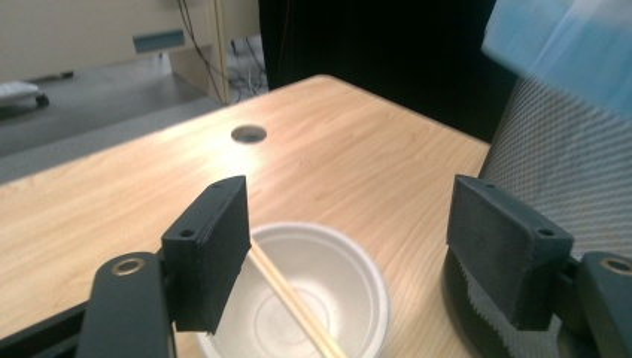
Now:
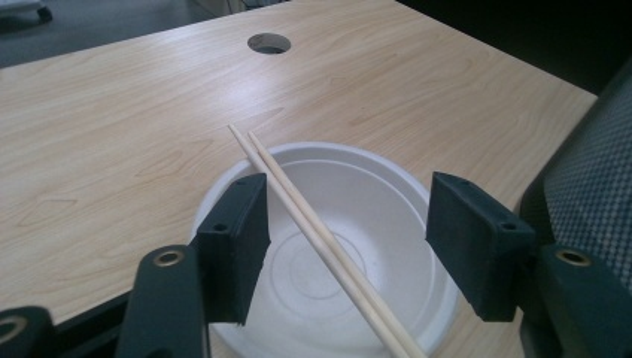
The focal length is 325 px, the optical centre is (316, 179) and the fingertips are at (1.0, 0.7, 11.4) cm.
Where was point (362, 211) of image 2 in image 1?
[323, 272]
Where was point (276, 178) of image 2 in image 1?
[254, 253]
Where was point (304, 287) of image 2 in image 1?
[281, 336]
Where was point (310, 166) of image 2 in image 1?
[281, 241]
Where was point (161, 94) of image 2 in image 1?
[162, 186]
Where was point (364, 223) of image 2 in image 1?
[325, 282]
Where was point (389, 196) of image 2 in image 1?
[341, 260]
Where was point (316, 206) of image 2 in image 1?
[288, 271]
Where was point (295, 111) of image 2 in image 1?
[271, 192]
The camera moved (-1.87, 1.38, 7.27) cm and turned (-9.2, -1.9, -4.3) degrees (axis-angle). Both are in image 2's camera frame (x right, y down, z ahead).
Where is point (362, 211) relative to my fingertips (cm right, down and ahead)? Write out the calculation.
Match in image 1: (323, 272)
Lens distortion: small
Without the rotation = (323, 272) rotated by (9.2, 1.9, 4.3) degrees = (329, 218)
Parallax in x = 329 - 362 = -33 px
Pixels from centre = 329 - 316 = 13 px
Depth = (focal length * move right - pixels from centre * move ahead) / parallax = (325 * (-1.87) - 13 * 7.27) / (-33) = (-607.75 - 94.51) / (-33) = -702.26 / (-33) = 21.3 cm
Right of the camera = (x - centre x) * depth / focal length = (362 - 316) * 21.3 / 325 = 3.0 cm
Down from the camera = (y - centre y) * depth / focal length = (211 - 179) * 21.3 / 325 = 2.1 cm
Offset = (right, down, depth) - fingertips = (3.0, 2.1, 21.3) - (1.0, 0.7, 11.4) = (2.0, 1.4, 9.9) cm
Between the fingers? no
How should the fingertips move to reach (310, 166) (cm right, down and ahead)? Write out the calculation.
Match in image 1: (281, 241)
Lens distortion: small
Without the rotation = (281, 241) rotated by (9.2, 1.9, 4.3) degrees = (290, 186)
Parallax in x = 290 - 310 = -20 px
Pixels from centre = 290 - 316 = -26 px
Depth = (focal length * move right - pixels from centre * move ahead) / parallax = (325 * (-1.87) - (-26) * 7.27) / (-20) = (-607.75 - (-189.02)) / (-20) = -418.73 / (-20) = 20.9 cm
Right of the camera = (x - centre x) * depth / focal length = (310 - 316) * 20.9 / 325 = -0.4 cm
Down from the camera = (y - centre y) * depth / focal length = (166 - 179) * 20.9 / 325 = -0.8 cm
Offset = (right, down, depth) - fingertips = (-0.4, -0.8, 20.9) - (1.0, 0.7, 11.4) = (-1.4, -1.5, 9.5) cm
Between the fingers? no
